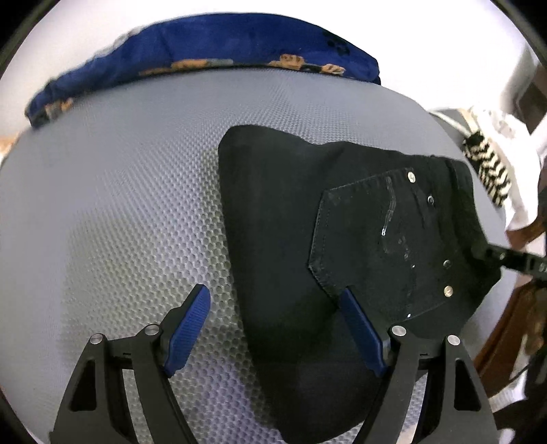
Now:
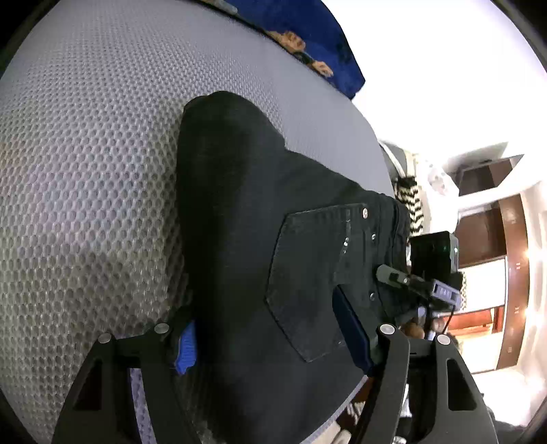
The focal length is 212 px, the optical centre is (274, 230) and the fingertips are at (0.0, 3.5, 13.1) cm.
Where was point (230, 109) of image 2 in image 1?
[238, 137]
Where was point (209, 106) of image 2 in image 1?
[227, 141]
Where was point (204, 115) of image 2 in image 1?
[226, 148]
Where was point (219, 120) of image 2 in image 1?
[233, 148]
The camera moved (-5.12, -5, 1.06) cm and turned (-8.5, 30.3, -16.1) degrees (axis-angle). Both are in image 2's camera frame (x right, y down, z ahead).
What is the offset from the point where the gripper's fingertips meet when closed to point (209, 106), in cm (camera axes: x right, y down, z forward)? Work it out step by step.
Match in image 1: (227, 141)
Lens distortion: too large to triangulate
Estimated depth ≈ 11.2 cm
Right of the camera ≈ -4.1 cm
Down from the camera ≈ -7.8 cm
Offset = (right, down, depth) − fingertips = (-4.1, -7.8, 11.2) − (0.0, 3.5, 13.1) = (-4.1, -11.3, -1.9) cm
Between the fingers? no
